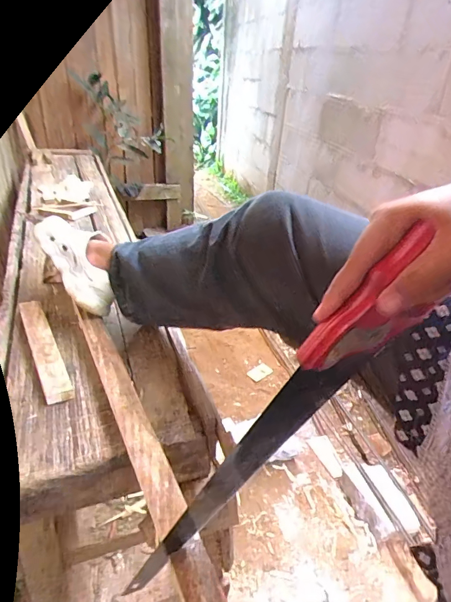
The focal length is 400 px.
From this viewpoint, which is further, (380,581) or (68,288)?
(380,581)

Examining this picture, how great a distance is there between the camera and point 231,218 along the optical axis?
0.553m

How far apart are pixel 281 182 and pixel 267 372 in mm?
1590

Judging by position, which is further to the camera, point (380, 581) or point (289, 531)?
point (289, 531)

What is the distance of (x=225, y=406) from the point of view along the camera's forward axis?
56.96 inches

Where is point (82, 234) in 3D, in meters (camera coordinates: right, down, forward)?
(-0.289, -0.135, 0.806)

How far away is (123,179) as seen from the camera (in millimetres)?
2381

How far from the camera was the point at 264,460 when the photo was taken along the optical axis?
126.8 cm

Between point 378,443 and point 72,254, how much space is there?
3.820 ft

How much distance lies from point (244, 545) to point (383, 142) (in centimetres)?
141.3

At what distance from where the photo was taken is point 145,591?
0.987 m

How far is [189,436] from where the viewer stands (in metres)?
0.581

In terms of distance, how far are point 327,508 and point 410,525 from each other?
0.224 metres

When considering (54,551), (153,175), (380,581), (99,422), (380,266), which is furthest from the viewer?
(153,175)

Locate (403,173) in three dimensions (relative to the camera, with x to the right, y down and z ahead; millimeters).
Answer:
(643, -459, 1440)

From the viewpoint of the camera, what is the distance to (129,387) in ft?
2.008

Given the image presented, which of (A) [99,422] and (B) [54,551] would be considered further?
(B) [54,551]

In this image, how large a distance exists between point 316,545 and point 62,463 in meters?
0.852

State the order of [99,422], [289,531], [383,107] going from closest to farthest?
[99,422] < [289,531] < [383,107]

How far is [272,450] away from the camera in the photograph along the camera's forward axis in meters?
1.278

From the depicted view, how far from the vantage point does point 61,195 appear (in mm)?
1462

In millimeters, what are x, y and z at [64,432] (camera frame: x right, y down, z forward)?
(-235, 192, 581)

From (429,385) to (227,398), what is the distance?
1126 millimetres
